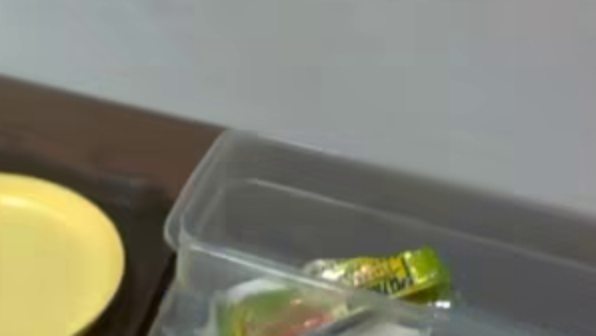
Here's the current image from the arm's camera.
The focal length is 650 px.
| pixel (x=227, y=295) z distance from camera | 0.381 meters. |
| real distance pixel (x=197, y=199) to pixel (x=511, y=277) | 0.199 meters. |
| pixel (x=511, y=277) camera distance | 0.414 meters. |
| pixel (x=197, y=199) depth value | 0.341 meters. |
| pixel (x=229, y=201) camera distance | 0.391 meters. |
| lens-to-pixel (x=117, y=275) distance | 0.393 meters. |
